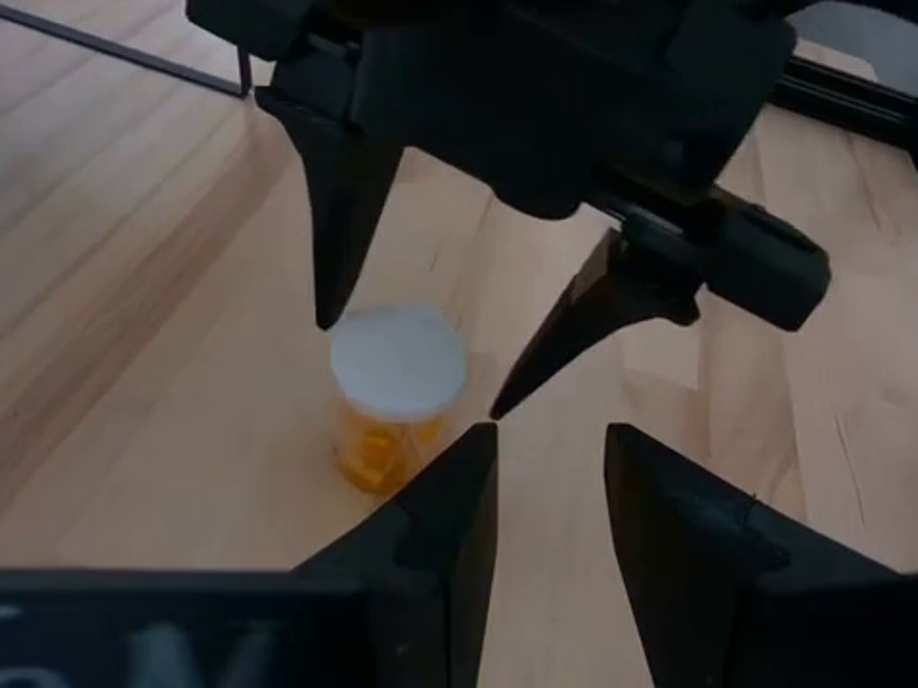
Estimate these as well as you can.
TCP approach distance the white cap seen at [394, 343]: 0.096 m.
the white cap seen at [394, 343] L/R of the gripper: Left.
